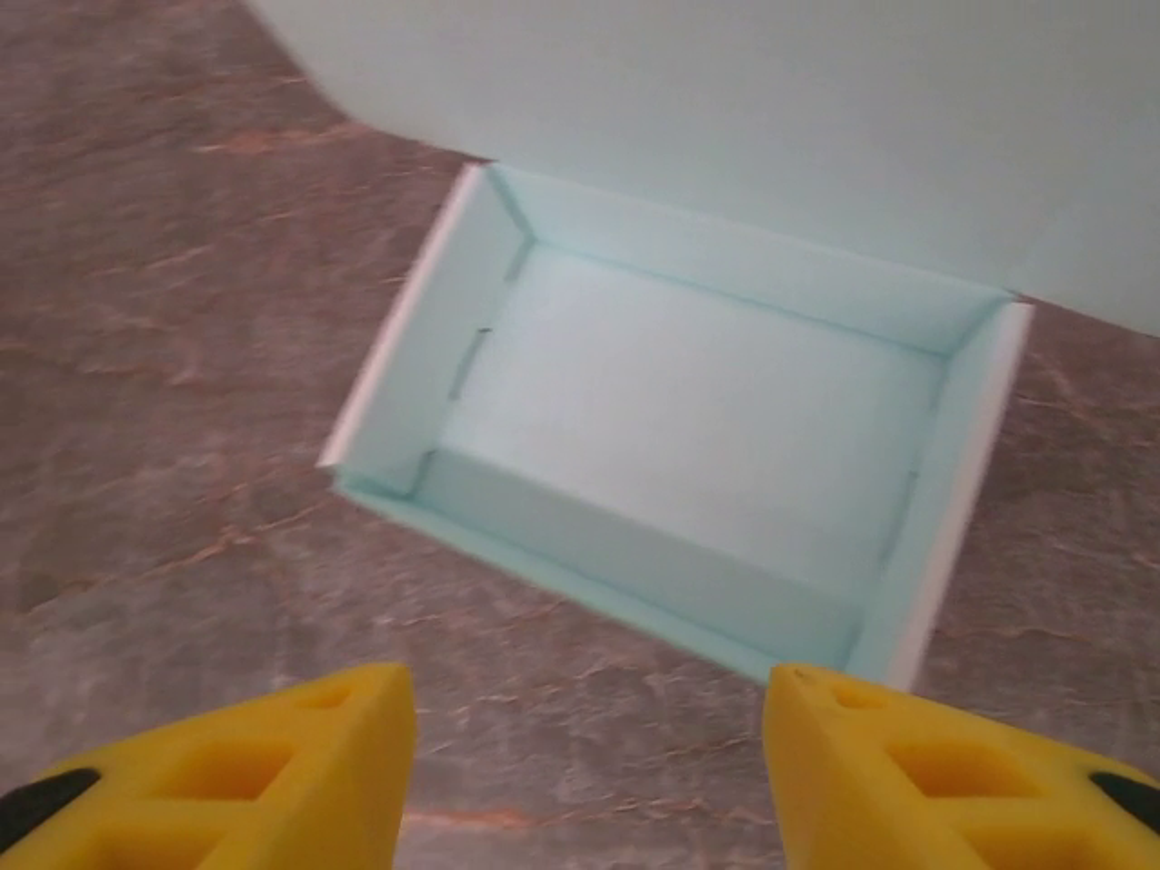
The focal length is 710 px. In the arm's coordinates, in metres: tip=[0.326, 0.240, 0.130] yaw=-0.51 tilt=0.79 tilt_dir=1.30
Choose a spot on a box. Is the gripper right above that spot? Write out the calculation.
Box: at (691, 367)
Going straight down, the gripper lands at: (685, 675)
Error right in the picture ≈ 0.006 m
Error up in the picture ≈ 0.092 m
Picture right, in the arm's axes = (cos(yaw), sin(yaw)) = (cos(-0.51), sin(-0.51)) = (0.873, -0.488)
Picture up, in the arm's axes = (-sin(yaw), cos(yaw)) = (0.488, 0.873)
Move = error right × picture right + error up × picture up = 0.006 × (0.873, -0.488) + 0.092 × (0.488, 0.873) = (0.050, 0.077) m
Goal = tip + move = (0.326, 0.240) + (0.050, 0.077) = (0.376, 0.317) m
Distance to move = √(0.050² + 0.077²) = 0.092 m
Lined up (within 0.02 m)? 0.092 ≥ 0.02, so no
